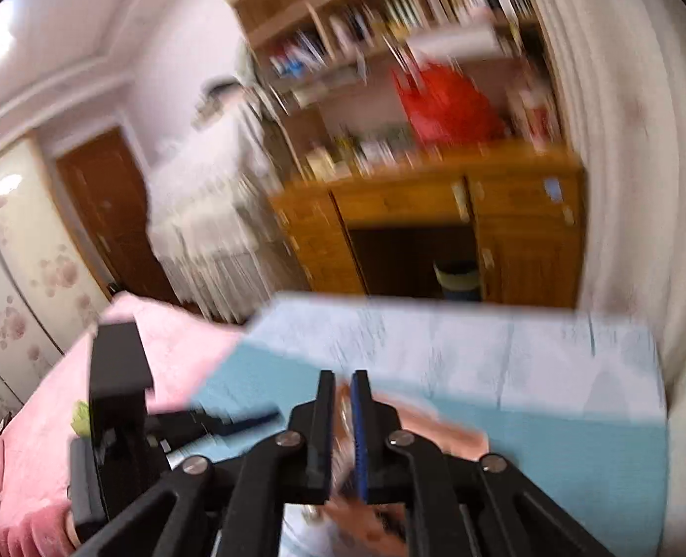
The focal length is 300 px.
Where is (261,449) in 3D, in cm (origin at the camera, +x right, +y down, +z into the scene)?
(-2.2, 4.5, 6.8)

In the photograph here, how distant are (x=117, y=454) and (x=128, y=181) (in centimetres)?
363.1

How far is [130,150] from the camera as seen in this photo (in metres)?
2.58

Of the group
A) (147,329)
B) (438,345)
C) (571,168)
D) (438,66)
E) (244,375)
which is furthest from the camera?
(147,329)

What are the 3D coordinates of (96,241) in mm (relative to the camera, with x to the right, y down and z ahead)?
(-2627, -457, 2413)

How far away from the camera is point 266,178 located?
1367 millimetres

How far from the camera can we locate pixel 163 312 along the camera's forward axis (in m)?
1.14

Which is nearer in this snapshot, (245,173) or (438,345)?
(438,345)

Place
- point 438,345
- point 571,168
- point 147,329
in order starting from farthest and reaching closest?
point 147,329 > point 571,168 > point 438,345

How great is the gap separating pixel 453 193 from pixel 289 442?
0.89 meters

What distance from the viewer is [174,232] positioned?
1.76 m

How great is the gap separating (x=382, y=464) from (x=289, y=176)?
148.5 cm

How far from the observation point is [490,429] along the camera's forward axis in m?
0.25

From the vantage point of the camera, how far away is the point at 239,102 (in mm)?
1235

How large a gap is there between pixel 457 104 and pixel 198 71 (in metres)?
1.88

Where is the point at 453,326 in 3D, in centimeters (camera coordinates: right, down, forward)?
(15.0, 6.4, 38.8)

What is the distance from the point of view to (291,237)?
1342 millimetres

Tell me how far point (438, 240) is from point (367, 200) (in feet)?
1.67

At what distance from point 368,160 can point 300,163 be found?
0.39 meters

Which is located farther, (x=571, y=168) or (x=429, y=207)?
(x=429, y=207)

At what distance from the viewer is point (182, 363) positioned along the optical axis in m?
0.77

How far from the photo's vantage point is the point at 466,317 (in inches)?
15.44

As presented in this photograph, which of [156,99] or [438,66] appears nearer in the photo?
[438,66]
